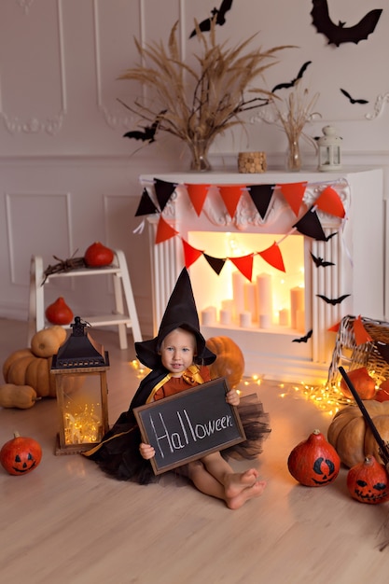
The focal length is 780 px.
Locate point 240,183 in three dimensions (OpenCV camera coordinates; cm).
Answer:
(22, -51, 370)

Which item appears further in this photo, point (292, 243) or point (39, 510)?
point (292, 243)

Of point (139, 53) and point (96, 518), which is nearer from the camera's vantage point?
point (96, 518)

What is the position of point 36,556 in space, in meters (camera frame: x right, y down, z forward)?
(-0.46, 0.76, 2.26)

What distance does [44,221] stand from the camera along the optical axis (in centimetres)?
505

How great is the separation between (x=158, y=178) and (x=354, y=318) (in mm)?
1230

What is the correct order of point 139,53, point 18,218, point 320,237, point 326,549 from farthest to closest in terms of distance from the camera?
point 18,218 > point 139,53 > point 320,237 > point 326,549

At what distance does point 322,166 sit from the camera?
3.67m

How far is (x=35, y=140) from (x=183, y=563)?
340 centimetres

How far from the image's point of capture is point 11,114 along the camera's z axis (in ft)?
16.5

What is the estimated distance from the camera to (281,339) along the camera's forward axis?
3.77 meters

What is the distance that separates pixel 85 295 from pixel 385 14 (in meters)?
2.44

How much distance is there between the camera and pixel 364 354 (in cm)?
338

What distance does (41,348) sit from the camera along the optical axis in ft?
11.7

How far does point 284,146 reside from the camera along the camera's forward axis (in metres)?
4.03

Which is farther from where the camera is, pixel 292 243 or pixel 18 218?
pixel 18 218

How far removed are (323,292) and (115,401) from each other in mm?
1065

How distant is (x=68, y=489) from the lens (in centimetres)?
269

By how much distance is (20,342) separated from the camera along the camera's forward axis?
15.2ft

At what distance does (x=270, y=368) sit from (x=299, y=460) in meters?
1.22

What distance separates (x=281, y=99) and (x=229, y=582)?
2.62m

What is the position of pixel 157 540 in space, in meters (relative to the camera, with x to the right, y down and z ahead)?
(-0.11, 0.73, 2.32)

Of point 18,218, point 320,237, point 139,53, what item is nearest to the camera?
point 320,237
